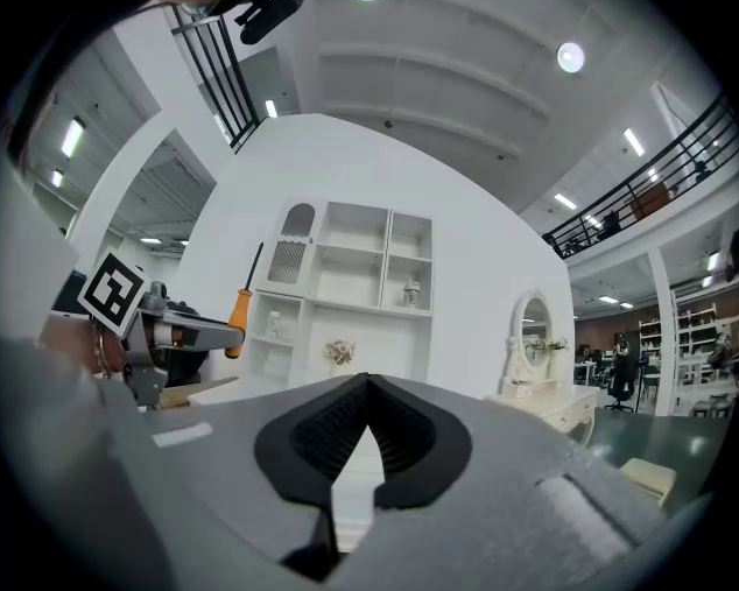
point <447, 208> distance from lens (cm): 129.6
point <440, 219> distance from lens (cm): 126.5
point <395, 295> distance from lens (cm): 113.3
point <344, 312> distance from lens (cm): 109.6
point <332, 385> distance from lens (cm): 9.3
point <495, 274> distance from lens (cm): 121.4
